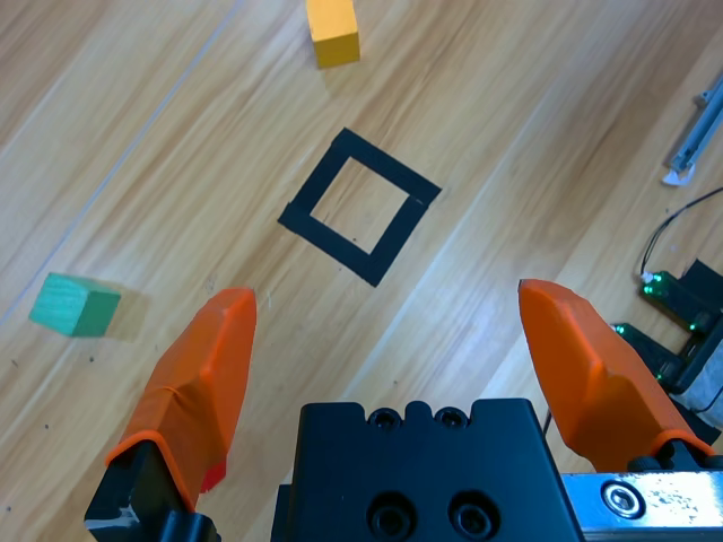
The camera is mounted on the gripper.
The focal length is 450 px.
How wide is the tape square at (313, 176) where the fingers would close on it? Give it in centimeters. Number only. 10.0
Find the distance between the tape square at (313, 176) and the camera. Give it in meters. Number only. 0.388
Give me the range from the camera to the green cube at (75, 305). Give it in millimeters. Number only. 344
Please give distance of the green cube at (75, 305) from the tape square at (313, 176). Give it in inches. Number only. 8.5
